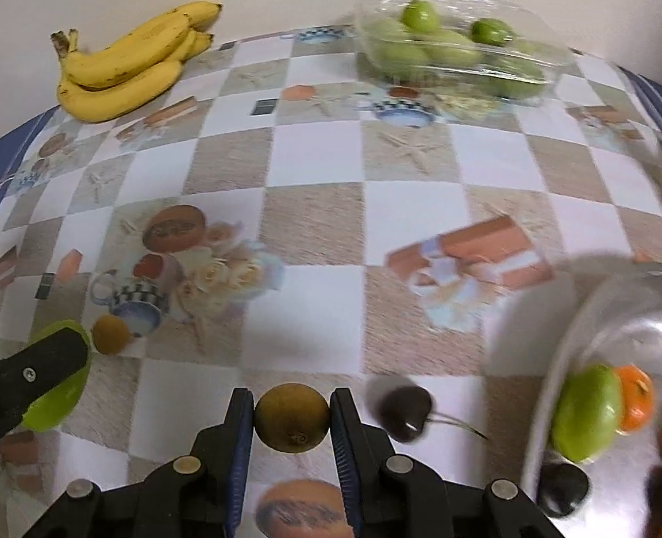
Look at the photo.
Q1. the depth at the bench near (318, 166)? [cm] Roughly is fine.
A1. 24 cm

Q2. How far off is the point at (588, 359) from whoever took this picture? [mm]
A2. 155 mm

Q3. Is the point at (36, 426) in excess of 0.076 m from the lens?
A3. Yes

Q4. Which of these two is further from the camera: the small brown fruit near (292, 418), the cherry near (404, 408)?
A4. The cherry

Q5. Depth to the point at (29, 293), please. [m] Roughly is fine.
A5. 0.23 m

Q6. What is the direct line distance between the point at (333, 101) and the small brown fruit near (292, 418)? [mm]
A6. 248 mm

